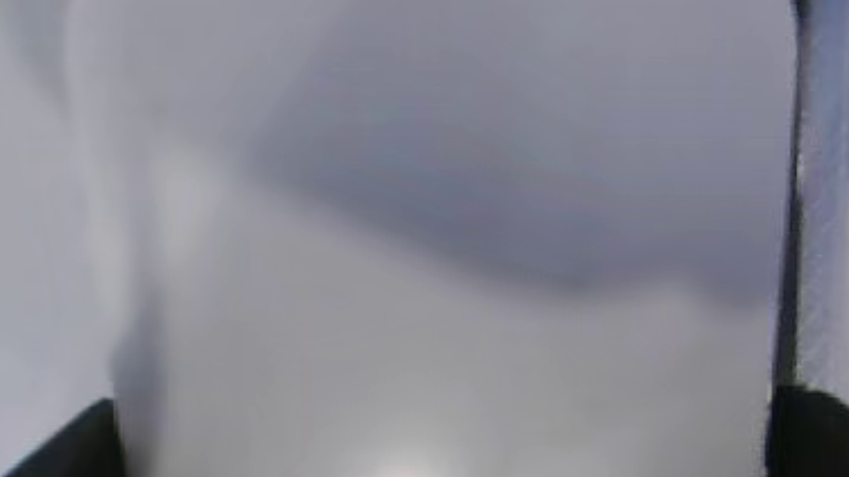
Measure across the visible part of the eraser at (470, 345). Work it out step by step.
Physical size ≈ 6.1 cm
Opposite edges: (121, 345), (772, 345)
Size in the image = 772 - 121 = 651 px
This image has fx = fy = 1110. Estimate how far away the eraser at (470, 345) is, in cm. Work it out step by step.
Distance = focal length · physical size / size in the image = 1110 · 6.1 / 651 = 10.4 cm
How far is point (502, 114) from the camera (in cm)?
9.7
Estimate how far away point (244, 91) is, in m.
0.096
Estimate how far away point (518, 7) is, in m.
0.094
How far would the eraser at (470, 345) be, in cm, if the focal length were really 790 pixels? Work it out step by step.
Distance = focal length · physical size / size in the image = 790 · 6.1 / 651 = 7.4 cm
